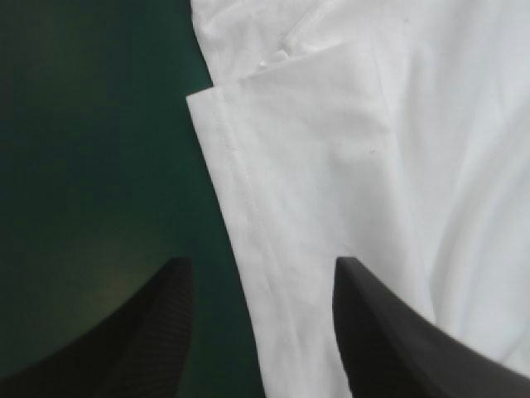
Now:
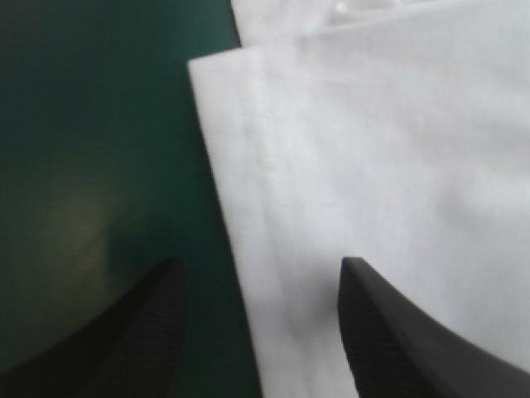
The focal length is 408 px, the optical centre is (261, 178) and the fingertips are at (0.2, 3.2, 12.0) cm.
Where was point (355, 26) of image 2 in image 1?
[267, 71]
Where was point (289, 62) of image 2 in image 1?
[237, 93]
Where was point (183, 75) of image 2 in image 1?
[182, 105]
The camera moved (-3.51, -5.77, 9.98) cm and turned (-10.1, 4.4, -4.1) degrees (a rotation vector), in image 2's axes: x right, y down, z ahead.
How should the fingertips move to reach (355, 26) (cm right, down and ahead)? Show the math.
Match in image 1: (267, 71)
Lens distortion: small
With the camera's turn undone = (267, 71) rotated by (10.1, -4.4, 4.1) degrees = (246, -11)
Parallax in x = 246 - 355 = -109 px
Pixels from centre = 246 - 261 = -15 px
Depth = (focal length · move right - pixels from centre · move ahead) / parallax = (408 · (-3.51) - (-15) · 9.98) / (-109) = (-1432.08 - (-149.7)) / (-109) = -1282.38 / (-109) = 11.8 cm
Right of the camera = (x - centre x) · depth / focal length = (355 - 261) · 11.8 / 408 = 2.7 cm
Down from the camera = (y - centre y) · depth / focal length = (26 - 178) · 11.8 / 408 = -4.4 cm
From the fingertips = (right, down, depth) - fingertips = (2.7, -4.4, 11.8) - (0.2, 3.2, 12.0) = (2.5, -7.6, -0.2) cm
Would closing now pinch that exact spot? no
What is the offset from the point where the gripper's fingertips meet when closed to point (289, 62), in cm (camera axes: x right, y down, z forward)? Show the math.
Match in image 1: (237, 93)
Lens distortion: small
With the camera's turn undone = (237, 93) rotated by (10.1, -4.4, 4.1) degrees = (212, 11)
Parallax in x = 212 - 289 = -77 px
Pixels from centre = 212 - 261 = -49 px
Depth = (focal length · move right - pixels from centre · move ahead) / parallax = (408 · (-3.51) - (-49) · 9.98) / (-77) = (-1432.08 - (-489.02)) / (-77) = -943.06 / (-77) = 12.2 cm
Right of the camera = (x - centre x) · depth / focal length = (289 - 261) · 12.2 / 408 = 0.8 cm
Down from the camera = (y - centre y) · depth / focal length = (62 - 178) · 12.2 / 408 = -3.5 cm
From the fingertips = (right, down, depth) - fingertips = (0.8, -3.5, 12.2) - (0.2, 3.2, 12.0) = (0.6, -6.7, 0.2) cm
Would closing now pinch that exact spot? no
